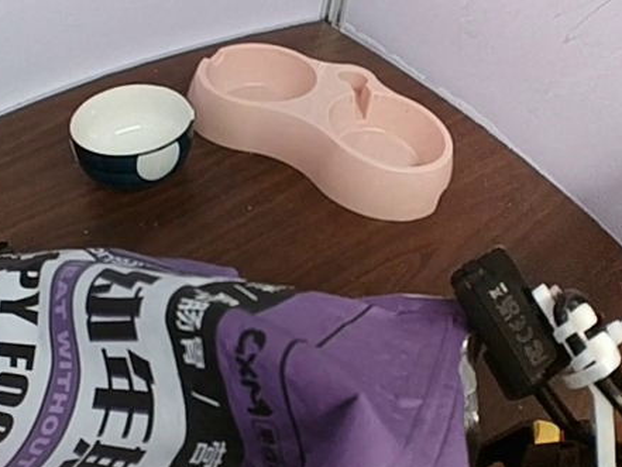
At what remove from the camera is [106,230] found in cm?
38.6

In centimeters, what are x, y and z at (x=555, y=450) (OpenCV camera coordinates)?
(9.0, 7.7, 14.5)

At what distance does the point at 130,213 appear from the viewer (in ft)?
1.327

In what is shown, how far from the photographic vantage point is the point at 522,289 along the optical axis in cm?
15.3

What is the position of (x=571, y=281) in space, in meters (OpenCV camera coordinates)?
(0.274, 0.045, 0.446)

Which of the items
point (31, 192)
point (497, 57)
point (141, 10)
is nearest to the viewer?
point (31, 192)

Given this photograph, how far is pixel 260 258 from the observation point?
15.55 inches

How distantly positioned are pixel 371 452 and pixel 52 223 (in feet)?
1.307

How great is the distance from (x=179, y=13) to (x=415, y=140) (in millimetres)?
367

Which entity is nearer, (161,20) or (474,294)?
(474,294)

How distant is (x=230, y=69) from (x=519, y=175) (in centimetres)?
36.9

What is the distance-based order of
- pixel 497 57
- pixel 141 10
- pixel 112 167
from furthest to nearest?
1. pixel 497 57
2. pixel 141 10
3. pixel 112 167

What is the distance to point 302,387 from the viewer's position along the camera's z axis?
0.085 m

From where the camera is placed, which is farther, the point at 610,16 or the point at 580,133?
the point at 580,133

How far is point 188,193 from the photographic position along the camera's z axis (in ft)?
1.414

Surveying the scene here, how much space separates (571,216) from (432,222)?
0.202 meters

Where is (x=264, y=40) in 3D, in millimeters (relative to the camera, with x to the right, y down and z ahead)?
(-67, -291, 673)

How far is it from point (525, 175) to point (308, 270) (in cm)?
32.7

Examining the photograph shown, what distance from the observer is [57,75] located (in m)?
0.526

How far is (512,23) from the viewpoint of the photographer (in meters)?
0.566

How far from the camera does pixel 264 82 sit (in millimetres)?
550

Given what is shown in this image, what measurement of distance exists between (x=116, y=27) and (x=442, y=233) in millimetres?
473
